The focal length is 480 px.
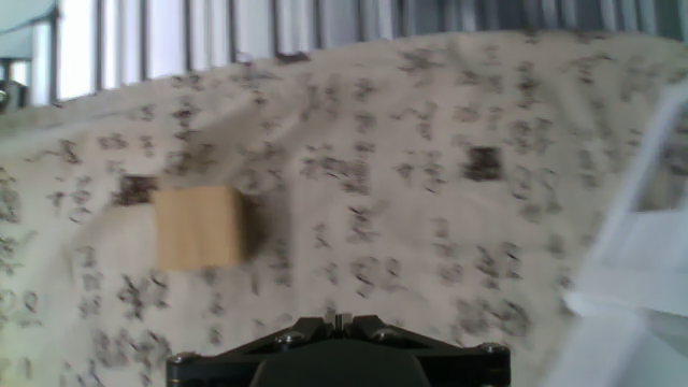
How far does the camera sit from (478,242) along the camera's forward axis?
42.6cm

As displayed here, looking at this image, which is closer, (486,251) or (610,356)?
(610,356)

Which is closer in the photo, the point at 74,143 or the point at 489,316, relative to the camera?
the point at 74,143

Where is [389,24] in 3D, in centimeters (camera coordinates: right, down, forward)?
(3.9, -15.4, 45.2)

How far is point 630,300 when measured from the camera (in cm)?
35.3

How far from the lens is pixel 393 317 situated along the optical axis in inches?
16.27

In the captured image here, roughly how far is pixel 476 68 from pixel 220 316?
308 mm

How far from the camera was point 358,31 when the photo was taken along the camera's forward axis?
45.0 centimetres

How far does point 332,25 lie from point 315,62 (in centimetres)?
4.4

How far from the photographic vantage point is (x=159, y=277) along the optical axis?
16.00 inches

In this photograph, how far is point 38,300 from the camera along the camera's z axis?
0.40 metres

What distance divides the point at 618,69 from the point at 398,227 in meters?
0.25

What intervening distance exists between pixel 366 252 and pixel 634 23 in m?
0.34

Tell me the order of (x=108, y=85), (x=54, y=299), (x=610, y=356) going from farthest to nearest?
(x=108, y=85) > (x=54, y=299) > (x=610, y=356)

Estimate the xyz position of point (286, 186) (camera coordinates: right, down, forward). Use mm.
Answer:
(-54, -3, 423)

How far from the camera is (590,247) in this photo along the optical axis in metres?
0.43

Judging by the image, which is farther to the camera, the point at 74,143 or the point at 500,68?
the point at 500,68

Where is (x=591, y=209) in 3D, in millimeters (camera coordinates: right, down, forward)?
(218, 17, 436)

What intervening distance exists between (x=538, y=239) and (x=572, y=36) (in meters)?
0.19

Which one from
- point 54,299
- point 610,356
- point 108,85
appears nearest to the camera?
point 610,356

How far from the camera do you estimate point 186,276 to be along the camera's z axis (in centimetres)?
40.8

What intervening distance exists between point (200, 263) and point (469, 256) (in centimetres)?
22.4

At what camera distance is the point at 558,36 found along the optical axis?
44.0 cm
